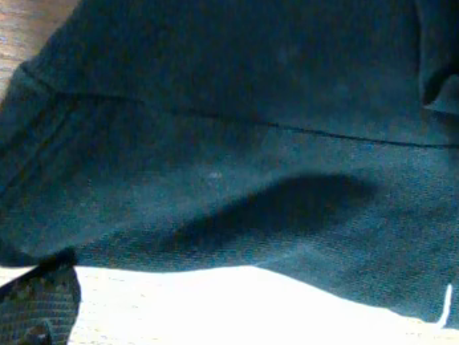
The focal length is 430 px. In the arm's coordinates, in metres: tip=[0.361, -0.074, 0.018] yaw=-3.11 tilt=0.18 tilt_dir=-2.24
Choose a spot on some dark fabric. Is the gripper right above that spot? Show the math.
Dark fabric: at (356, 93)
Where the gripper would land: (267, 221)
Gap right in the image ≈ 0.022 m
Gap up in the image ≈ 0.035 m
Image right, in the arm's axes = (cos(yaw), sin(yaw)) = (cos(-3.11), sin(-3.11)) = (-1.000, -0.032)
Image up, in the arm's axes = (-sin(yaw), cos(yaw)) = (0.032, -1.000)
Move = gap right * image right + gap up * image up = 0.022 * (-1.000, -0.032) + 0.035 * (0.032, -1.000) = (-0.021, -0.036) m
Target = tip + move = (0.361, -0.074) + (-0.021, -0.036) = (0.340, -0.110) m
Distance to move = sqrt((-0.021)^2 + (-0.036)^2) = 0.042 m
Lined up (within 0.02 m)? 0.042 >= 0.02, so no
